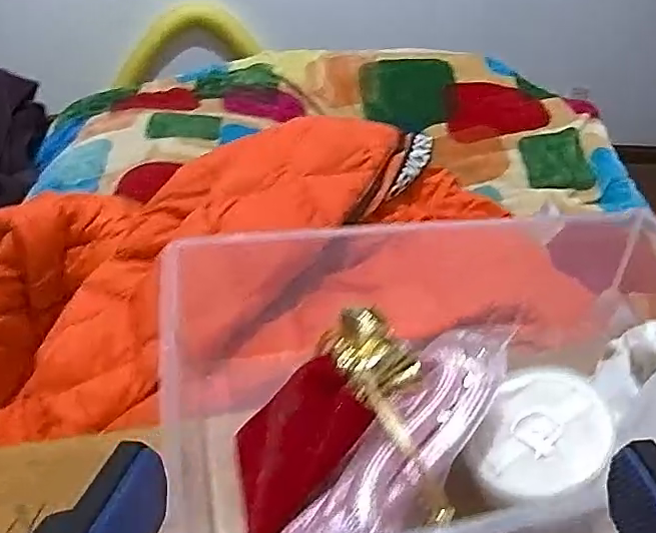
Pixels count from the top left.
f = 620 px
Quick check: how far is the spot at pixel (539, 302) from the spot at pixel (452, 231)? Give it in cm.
7.9 cm
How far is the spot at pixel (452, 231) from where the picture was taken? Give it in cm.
29.1 cm
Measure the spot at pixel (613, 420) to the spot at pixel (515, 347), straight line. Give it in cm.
9.2 cm
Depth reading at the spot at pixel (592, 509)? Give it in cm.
17.1 cm
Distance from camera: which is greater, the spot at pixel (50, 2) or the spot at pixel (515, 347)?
the spot at pixel (50, 2)
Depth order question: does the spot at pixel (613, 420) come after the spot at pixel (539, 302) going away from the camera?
no
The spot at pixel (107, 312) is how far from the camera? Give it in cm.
36.0 cm
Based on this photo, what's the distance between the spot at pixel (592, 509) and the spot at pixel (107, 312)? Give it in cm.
29.3 cm
